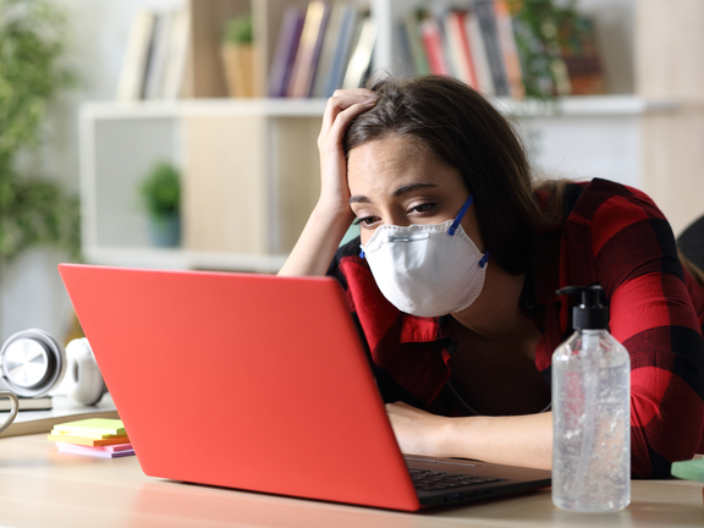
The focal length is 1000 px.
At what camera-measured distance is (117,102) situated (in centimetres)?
362

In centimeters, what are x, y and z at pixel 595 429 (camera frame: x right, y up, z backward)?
(19, -13, -77)

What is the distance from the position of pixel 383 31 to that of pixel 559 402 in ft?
7.57

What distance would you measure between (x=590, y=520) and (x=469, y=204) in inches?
20.8

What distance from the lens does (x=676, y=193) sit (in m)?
2.73

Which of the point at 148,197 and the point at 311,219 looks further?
the point at 148,197

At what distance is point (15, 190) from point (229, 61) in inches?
46.3

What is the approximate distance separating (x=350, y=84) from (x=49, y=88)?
142cm

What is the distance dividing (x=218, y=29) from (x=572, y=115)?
1268 millimetres

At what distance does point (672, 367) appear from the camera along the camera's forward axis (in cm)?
102

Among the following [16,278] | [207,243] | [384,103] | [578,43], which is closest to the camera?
[384,103]

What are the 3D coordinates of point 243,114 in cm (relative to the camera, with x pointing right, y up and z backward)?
(-35, 49, -328)

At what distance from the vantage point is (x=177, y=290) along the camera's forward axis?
821mm

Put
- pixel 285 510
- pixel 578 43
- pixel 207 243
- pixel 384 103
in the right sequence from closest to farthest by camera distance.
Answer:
pixel 285 510, pixel 384 103, pixel 578 43, pixel 207 243

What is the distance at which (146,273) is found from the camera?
2.71 ft

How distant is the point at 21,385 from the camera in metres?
1.35

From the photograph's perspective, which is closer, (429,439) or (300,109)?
(429,439)

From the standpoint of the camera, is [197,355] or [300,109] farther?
[300,109]

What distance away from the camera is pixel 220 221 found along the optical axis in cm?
336

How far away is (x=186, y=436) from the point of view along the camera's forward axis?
909 millimetres

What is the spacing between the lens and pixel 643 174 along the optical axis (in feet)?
9.16

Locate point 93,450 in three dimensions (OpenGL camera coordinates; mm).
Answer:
(-288, -208, -1116)

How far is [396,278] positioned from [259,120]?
2142 mm
